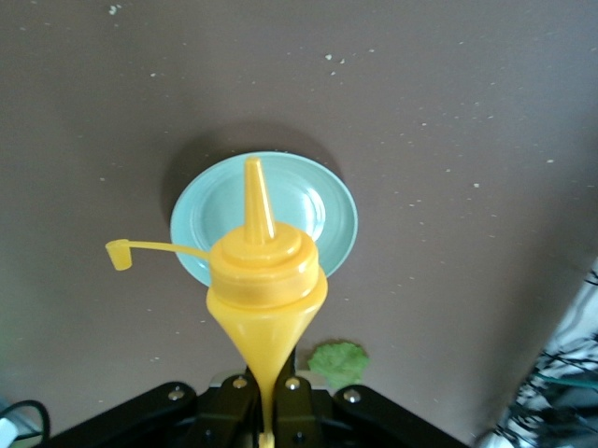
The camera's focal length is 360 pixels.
1. Quick sanity check: the surface at (248,234) more than 7 centimetres out from the camera?
Yes.
2. Compared with the surface at (454,93), is the surface at (434,210) closer to the camera?
No.
3. What's the camera depth reading for the surface at (139,57)? Answer in centimetres. Roughly is fine. Say it as you would aloud.
Twenty-nine centimetres.
